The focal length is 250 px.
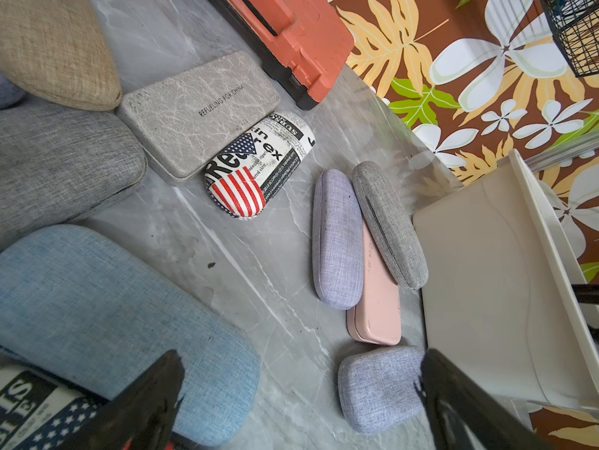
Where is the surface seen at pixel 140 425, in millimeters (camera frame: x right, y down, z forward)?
(-45, 53, 72)

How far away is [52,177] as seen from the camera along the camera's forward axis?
137mm

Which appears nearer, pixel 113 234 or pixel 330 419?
pixel 113 234

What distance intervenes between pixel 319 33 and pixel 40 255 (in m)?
0.383

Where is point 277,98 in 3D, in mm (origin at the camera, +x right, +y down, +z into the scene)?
(-25, -135, 286)

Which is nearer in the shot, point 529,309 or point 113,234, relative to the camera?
point 113,234

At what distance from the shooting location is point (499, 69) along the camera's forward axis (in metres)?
0.537

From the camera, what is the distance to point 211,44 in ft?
0.961

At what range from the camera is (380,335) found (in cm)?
27.5

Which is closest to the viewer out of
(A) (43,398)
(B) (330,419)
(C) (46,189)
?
(A) (43,398)

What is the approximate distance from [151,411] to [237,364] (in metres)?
0.097

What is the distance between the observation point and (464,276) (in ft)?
1.170

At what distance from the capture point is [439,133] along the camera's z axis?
68.7 cm

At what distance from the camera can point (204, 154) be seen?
210mm

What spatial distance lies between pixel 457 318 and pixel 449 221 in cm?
14.1

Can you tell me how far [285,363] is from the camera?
22.7cm

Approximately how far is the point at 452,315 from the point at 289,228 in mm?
264
